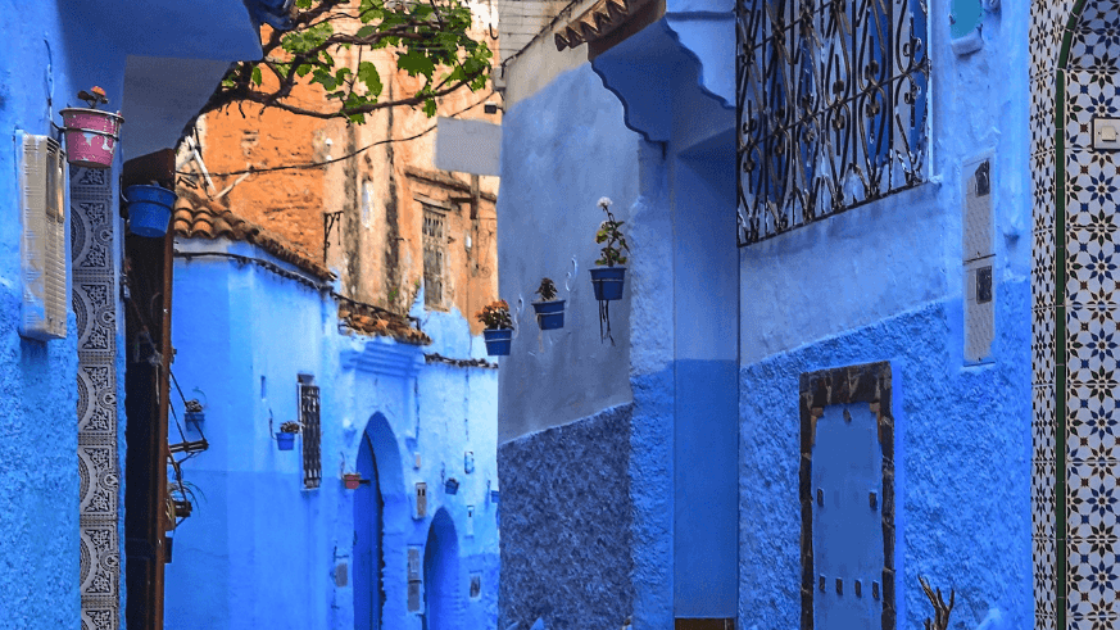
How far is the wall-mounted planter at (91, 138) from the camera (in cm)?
754.3
